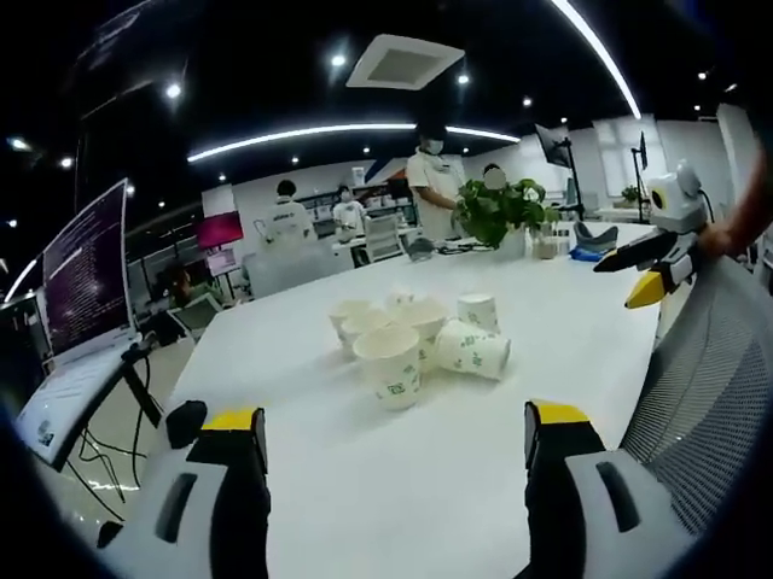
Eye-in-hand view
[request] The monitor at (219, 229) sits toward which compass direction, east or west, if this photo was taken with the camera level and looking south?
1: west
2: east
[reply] 2
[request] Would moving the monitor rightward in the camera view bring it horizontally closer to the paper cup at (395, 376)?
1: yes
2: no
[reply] 1
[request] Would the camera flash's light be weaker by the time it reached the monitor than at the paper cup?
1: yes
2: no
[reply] 1
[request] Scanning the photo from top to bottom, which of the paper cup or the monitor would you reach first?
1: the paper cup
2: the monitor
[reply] 2
